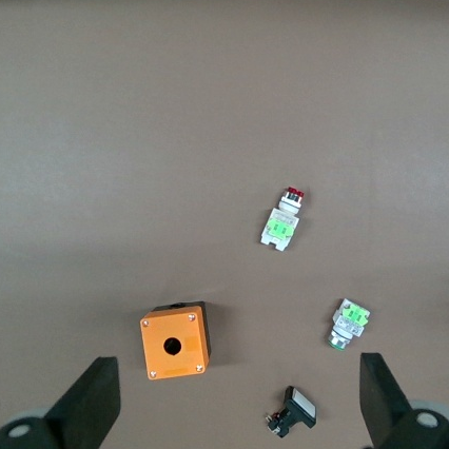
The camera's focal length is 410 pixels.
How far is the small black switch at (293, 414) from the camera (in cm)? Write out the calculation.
Real size ≈ 6.3 cm
Edge pixels: (276, 433), (307, 399)
Size in the image = √((307 − 276)² + (433 − 399)²) = 46 px
Depth = focal length × real size / size in the image = 410 × 6.3 / 46 = 56.2 cm
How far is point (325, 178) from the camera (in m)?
0.561
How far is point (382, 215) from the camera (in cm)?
56.2
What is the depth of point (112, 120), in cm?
55.7
